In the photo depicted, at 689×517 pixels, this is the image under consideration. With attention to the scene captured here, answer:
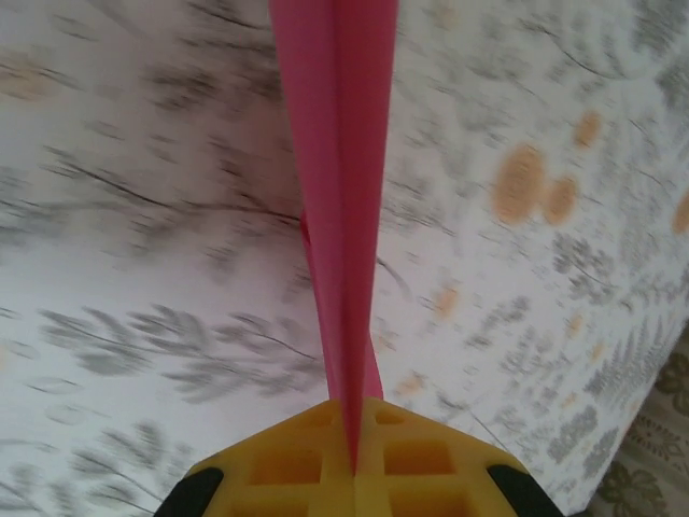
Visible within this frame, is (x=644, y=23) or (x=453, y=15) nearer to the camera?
(x=453, y=15)

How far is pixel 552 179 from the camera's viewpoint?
0.718ft

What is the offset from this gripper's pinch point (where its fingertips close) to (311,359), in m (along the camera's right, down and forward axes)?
(-0.016, 0.006, 0.080)

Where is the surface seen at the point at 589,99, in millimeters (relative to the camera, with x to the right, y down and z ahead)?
(124, -81, 213)

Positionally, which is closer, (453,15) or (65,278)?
(65,278)

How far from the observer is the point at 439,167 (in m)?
0.175

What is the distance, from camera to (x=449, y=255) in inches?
7.72

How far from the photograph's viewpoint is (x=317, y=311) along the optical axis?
16.6 cm

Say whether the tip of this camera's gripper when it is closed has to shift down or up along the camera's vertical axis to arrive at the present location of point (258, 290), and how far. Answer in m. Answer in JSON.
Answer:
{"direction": "up", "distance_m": 0.024}

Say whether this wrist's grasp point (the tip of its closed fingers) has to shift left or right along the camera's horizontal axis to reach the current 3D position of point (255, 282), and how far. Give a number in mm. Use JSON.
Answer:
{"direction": "left", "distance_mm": 33}

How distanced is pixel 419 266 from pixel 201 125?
108mm

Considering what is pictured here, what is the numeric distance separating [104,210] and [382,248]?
0.100m

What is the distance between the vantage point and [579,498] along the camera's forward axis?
1.409 feet

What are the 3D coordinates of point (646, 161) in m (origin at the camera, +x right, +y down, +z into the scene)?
(0.191, -0.062, 0.265)

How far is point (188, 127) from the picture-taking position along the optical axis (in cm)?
11.9

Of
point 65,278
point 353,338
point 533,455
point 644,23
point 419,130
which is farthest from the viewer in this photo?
point 533,455

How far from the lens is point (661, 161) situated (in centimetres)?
27.7

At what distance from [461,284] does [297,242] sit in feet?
0.313

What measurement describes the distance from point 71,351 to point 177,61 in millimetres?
88

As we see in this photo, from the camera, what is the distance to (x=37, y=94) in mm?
99

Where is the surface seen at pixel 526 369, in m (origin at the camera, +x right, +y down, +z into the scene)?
(0.117, 0.073, 0.274)

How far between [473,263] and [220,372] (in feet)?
0.418

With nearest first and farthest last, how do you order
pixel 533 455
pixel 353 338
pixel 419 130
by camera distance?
pixel 353 338, pixel 419 130, pixel 533 455

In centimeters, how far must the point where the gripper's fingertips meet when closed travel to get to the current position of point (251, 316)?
7.0

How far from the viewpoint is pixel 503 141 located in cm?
18.9

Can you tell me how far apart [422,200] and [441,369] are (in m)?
0.098
